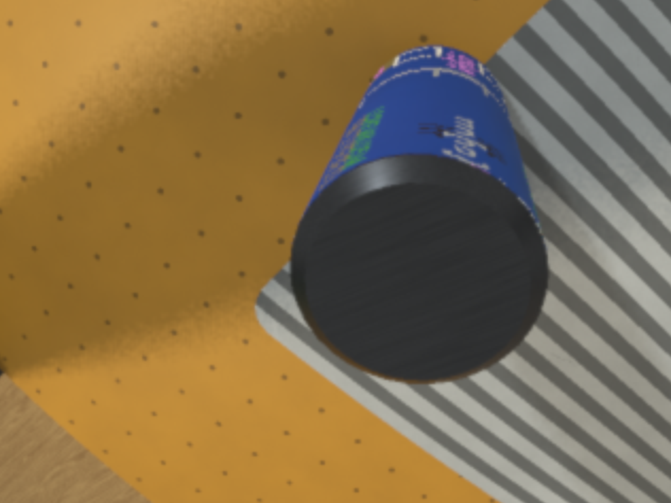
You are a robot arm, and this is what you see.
farther from viewpoint the spot at pixel (170, 501) vs the can at (423, 228) ... the spot at pixel (170, 501)
farther from viewpoint the spot at pixel (3, 431) vs the spot at pixel (124, 406) ... the spot at pixel (3, 431)
farther from viewpoint the spot at pixel (652, 427) vs the spot at pixel (368, 321) ... the spot at pixel (652, 427)
the spot at pixel (629, 310) observed depth ... 27.9 centimetres
the spot at pixel (124, 406) distance from the spot at pixel (652, 427) ... 26.5 centimetres
depth at the spot at pixel (132, 128) ... 27.9 centimetres
